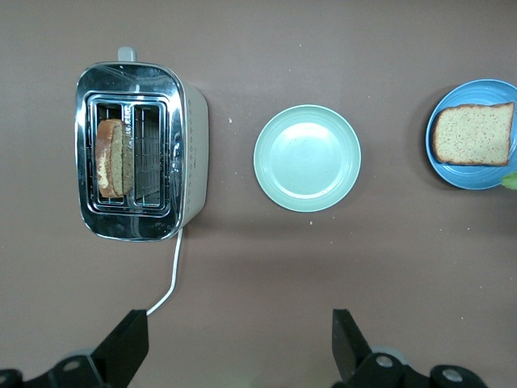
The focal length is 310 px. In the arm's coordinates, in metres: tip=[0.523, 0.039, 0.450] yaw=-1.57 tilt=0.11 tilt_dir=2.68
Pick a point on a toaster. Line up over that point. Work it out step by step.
Toaster: at (162, 111)
Where the gripper would land: (266, 187)
Offset right in the image ≈ -0.132 m
Offset up in the image ≈ 0.131 m
Image right, in the arm's axes = (cos(yaw), sin(yaw)) = (cos(-1.57), sin(-1.57)) = (0.001, -1.000)
Image up, in the arm's axes = (-sin(yaw), cos(yaw)) = (1.000, 0.001)
Move = offset right × image right + offset up × image up = -0.132 × (0.001, -1.000) + 0.131 × (1.000, 0.001) = (0.131, 0.132) m
New position = tip + move = (0.523, 0.039) + (0.131, 0.132) = (0.654, 0.171) m
Distance to move = √(0.131² + 0.132²) = 0.186 m
Lined up before the move (within 0.02 m)? 0.186 ≥ 0.02, so no
